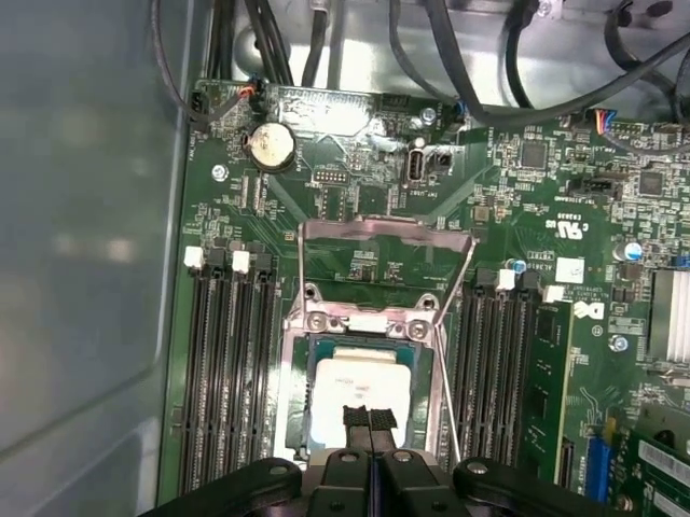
[INFO] the cpu at 356,382 observed depth: 194 mm
[INFO] the green motherboard at 356,183 observed depth: 202 mm
[INFO] the spot at pixel 258,265 observed depth: 184 mm
[INFO] the spot at pixel 128,19 observed depth: 144 mm
[INFO] the spot at pixel 381,417 observed depth: 150 mm
[INFO] the spot at pixel 178,404 observed depth: 199 mm
[INFO] estimated 3D distance, the green motherboard at 356,183 to the cpu at 356,382: 92 mm
